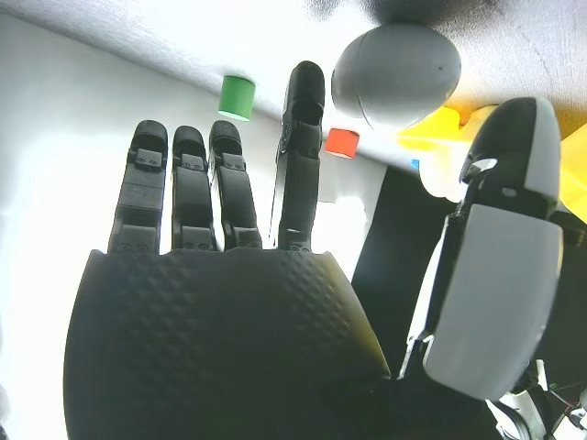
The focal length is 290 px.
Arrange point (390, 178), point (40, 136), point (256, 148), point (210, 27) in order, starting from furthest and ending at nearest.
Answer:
point (390, 178)
point (256, 148)
point (40, 136)
point (210, 27)

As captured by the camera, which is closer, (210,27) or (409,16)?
(409,16)

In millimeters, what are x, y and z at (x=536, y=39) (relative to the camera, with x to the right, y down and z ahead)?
(94, -77, 106)

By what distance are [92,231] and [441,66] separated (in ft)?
1.130

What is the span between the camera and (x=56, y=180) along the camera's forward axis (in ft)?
0.894

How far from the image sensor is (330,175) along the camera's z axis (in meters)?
0.536

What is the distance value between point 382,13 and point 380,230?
630mm

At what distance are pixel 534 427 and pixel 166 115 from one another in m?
0.504

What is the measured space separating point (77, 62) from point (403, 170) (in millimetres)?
580

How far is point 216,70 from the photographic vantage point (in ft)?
0.815

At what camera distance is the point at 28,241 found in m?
0.274

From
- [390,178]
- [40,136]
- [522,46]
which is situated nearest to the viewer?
[522,46]

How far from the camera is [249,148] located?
399 mm

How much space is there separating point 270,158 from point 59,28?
0.262 meters

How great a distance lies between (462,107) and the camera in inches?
7.59

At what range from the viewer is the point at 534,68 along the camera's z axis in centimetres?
12.5

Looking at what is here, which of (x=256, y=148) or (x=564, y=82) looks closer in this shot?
(x=564, y=82)

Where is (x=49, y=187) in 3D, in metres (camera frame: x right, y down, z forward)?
(-0.237, -0.047, 0.271)

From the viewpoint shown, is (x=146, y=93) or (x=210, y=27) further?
(x=146, y=93)

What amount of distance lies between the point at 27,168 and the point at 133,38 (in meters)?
0.156

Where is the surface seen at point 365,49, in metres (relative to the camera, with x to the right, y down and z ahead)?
(0.026, -0.070, 0.107)

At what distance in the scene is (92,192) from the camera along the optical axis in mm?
296

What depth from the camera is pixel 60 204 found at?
0.281 meters
